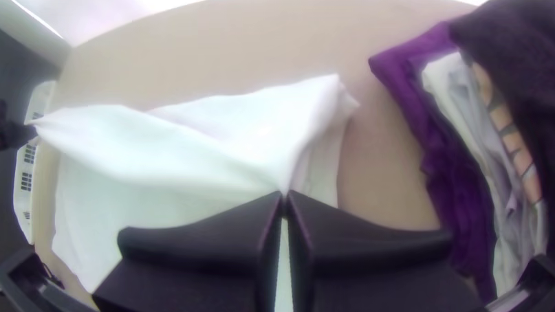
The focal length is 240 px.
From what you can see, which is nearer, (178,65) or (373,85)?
(373,85)

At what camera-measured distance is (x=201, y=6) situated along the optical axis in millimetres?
330

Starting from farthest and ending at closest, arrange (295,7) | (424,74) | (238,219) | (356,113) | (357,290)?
(295,7), (356,113), (424,74), (238,219), (357,290)

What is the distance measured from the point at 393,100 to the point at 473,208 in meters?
0.14

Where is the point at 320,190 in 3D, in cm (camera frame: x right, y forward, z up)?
(3.9, 21.2, -3.1)

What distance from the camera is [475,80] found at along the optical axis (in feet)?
0.41

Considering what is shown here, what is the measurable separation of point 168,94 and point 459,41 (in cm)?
34.1

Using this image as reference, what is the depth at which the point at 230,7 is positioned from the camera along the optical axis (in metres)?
0.31

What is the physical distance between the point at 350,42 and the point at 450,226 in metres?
0.23

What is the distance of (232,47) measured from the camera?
0.29 metres

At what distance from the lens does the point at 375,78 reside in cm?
23.3

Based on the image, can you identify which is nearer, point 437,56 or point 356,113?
point 437,56

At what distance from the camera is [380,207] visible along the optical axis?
0.21 m

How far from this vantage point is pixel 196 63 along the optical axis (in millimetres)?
301

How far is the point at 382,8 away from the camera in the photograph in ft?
0.81

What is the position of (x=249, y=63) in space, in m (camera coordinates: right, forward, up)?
(-0.035, 0.277, 0.114)

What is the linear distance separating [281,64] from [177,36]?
20.1 cm

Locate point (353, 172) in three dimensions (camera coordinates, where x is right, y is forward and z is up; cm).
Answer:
(7.3, 22.2, -1.7)

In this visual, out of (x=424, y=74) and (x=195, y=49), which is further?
(x=195, y=49)

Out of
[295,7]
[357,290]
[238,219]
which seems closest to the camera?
[357,290]

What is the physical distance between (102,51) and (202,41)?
32.9 cm

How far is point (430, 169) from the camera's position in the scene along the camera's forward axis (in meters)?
0.18

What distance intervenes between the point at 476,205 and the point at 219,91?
11.91 inches
